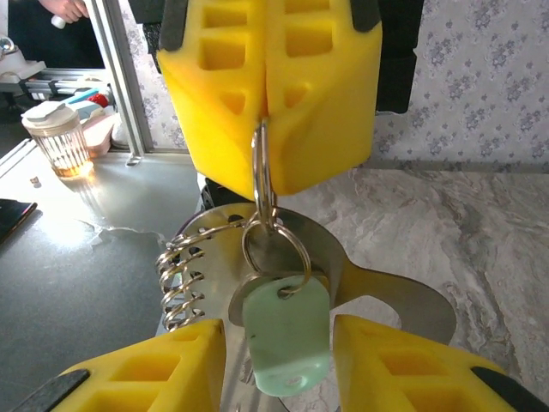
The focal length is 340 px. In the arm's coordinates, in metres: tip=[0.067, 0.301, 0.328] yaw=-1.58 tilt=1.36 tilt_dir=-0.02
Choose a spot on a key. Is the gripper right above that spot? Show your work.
Key: pixel (287, 343)
Spot straight below the gripper: (279, 333)
Error right in the image: about 0.002 m
Error up in the image: about 0.001 m
Image right, in the arm's axes = (cos(yaw), sin(yaw)) = (cos(-1.58), sin(-1.58)) = (-0.009, -1.000)
Image up, in the arm's axes = (-sin(yaw), cos(yaw)) = (1.000, -0.009)
Move = error right * image right + error up * image up = 0.002 * (-0.009, -1.000) + 0.001 * (1.000, -0.009) = (0.001, -0.002) m
Goal = tip + move = (0.067, 0.301) + (0.001, -0.002) = (0.068, 0.299) m
Distance to move = sqrt(0.001^2 + (-0.002)^2) = 0.002 m
Lined up (within 0.02 m)? 0.002 < 0.02, so yes
